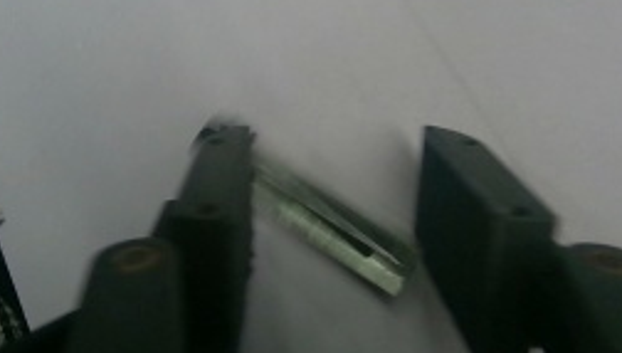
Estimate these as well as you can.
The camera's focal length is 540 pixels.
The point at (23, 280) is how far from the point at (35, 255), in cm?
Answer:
0.6 cm.
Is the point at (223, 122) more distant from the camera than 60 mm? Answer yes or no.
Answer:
Yes.
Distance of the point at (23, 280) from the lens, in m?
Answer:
0.120 m.
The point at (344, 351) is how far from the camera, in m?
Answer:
0.111 m.
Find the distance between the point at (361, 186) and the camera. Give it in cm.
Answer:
11.6 cm.
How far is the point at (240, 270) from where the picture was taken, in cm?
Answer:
7.7 cm.
